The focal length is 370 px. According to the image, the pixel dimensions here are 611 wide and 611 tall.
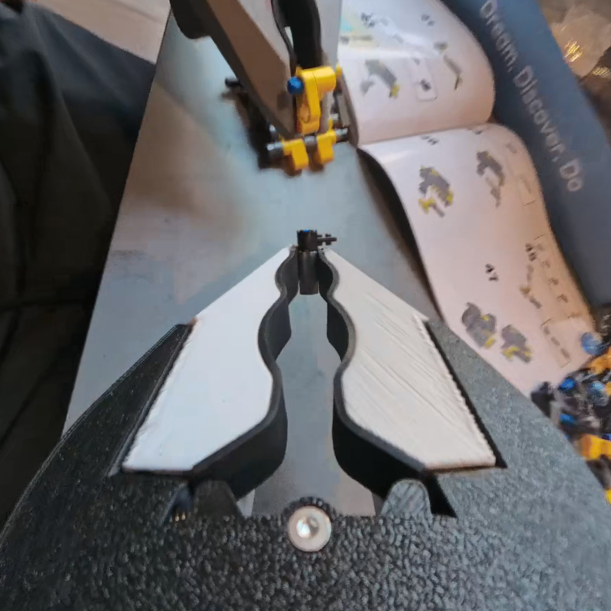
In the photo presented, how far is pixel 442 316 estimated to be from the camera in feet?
0.68

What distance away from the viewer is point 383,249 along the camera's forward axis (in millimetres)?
205

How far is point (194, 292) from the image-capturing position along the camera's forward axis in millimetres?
158

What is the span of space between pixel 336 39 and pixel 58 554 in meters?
0.15

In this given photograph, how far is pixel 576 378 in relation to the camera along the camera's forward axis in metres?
0.23

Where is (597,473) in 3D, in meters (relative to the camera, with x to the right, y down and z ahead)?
(0.169, 0.096, 0.219)

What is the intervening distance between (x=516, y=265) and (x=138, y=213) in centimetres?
22.5

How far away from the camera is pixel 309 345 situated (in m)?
0.17

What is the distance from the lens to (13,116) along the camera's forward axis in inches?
8.91

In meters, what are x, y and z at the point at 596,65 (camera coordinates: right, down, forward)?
(0.190, -0.157, 0.232)

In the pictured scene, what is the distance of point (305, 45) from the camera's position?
127 millimetres

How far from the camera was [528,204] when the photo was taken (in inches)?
9.89

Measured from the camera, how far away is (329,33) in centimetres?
12.5

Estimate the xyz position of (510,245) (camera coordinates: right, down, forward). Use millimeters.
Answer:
(134, -40, 240)

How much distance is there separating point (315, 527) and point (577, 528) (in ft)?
0.13

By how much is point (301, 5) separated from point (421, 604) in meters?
0.16
